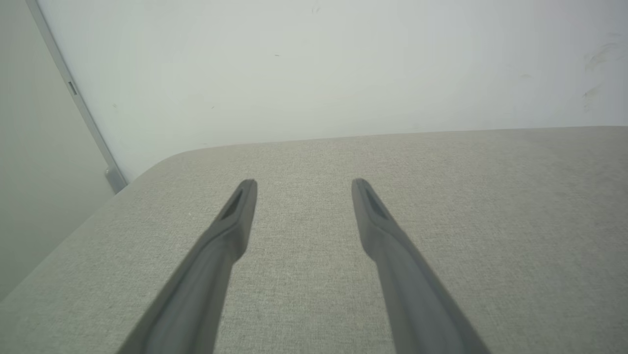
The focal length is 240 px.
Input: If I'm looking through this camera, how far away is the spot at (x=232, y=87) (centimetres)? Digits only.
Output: 67
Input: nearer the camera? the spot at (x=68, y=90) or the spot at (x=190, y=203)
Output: spot at (x=190, y=203)
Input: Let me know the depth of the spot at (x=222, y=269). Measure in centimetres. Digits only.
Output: 8
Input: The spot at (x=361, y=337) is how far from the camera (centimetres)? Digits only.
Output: 18
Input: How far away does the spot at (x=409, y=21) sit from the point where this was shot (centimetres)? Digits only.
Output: 57
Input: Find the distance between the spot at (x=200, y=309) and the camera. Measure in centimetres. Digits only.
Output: 6
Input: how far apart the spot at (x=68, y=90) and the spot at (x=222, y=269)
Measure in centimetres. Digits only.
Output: 94
